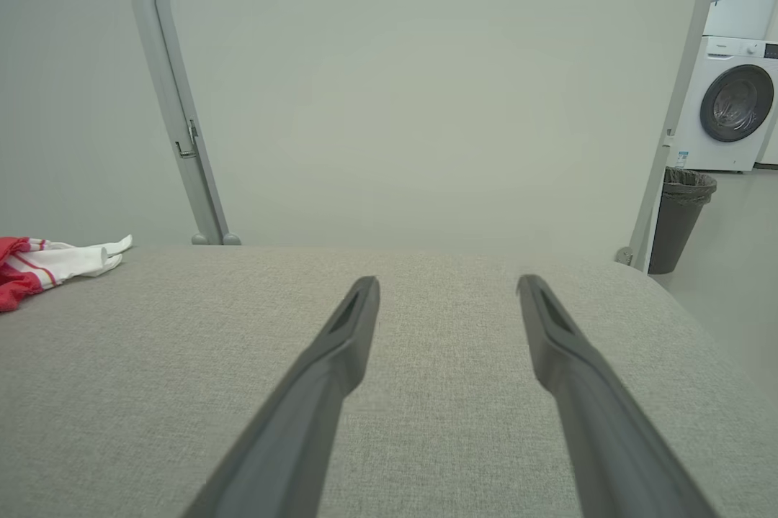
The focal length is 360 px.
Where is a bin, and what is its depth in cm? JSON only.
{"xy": [686, 216], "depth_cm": 111.8}
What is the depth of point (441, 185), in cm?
74.9
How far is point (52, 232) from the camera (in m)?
0.82
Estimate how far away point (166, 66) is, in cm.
65.2
